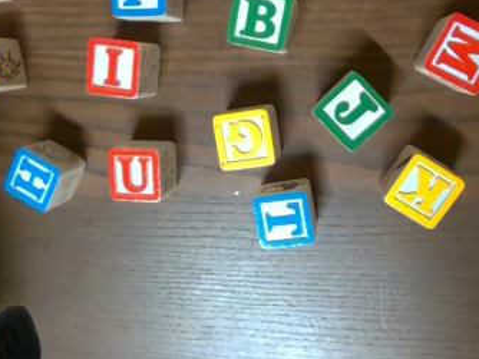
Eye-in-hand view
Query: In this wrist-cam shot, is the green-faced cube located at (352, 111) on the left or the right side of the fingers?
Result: Right
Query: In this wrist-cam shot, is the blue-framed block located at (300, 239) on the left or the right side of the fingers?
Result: Right
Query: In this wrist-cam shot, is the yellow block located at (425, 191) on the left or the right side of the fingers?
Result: Right
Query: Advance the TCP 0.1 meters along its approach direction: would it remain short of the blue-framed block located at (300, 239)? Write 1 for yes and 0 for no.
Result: 1
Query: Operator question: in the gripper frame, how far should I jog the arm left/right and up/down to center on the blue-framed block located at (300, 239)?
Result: Right by 0.023 meters and down by 0.073 meters
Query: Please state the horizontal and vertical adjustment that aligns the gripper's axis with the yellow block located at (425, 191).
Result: Right by 0.085 meters and down by 0.042 meters
